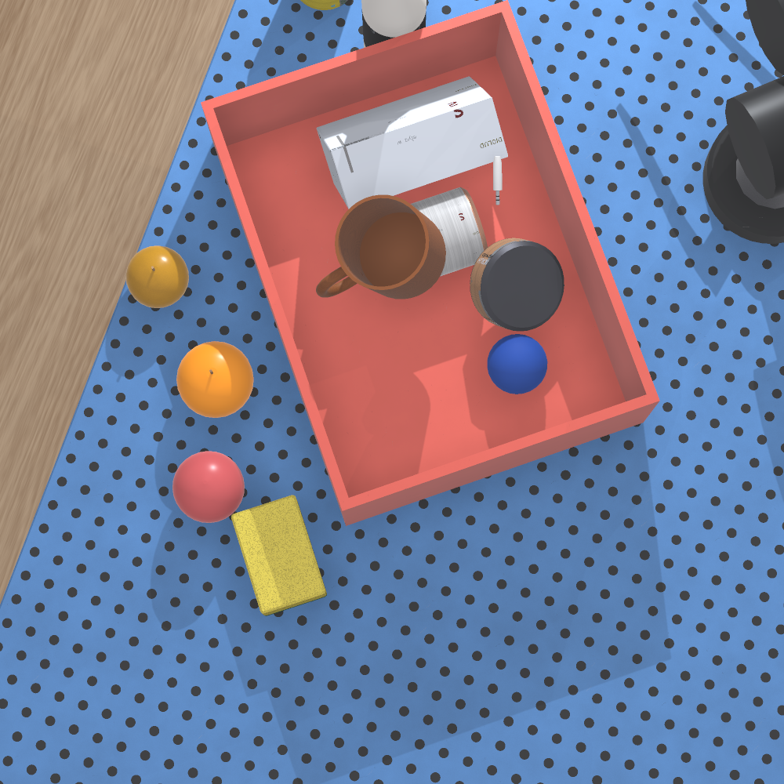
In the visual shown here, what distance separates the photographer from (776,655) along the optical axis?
1816mm

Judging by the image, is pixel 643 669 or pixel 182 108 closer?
pixel 643 669

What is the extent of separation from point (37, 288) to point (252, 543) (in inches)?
41.98

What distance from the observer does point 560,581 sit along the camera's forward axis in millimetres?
1829

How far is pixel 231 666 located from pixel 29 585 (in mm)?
206

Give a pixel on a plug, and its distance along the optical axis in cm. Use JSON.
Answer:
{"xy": [497, 177], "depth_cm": 181.1}

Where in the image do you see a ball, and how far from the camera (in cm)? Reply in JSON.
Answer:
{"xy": [517, 364], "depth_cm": 180.6}

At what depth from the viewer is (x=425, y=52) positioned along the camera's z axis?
1.840 metres

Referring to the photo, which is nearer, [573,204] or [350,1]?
[573,204]

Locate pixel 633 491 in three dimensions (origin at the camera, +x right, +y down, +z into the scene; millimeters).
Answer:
(229, 95, 1844)

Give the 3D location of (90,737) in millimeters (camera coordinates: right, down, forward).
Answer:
(-280, 320, 1805)

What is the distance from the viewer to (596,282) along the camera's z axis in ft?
5.894

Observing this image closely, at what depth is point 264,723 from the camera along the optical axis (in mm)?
1807

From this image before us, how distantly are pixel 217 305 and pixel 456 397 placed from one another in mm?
247

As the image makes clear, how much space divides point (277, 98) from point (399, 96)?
0.482 feet

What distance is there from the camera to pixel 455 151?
180.5 centimetres

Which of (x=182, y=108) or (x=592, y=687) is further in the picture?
(x=182, y=108)

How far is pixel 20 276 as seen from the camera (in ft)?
9.043

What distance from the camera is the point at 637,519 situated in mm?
1839
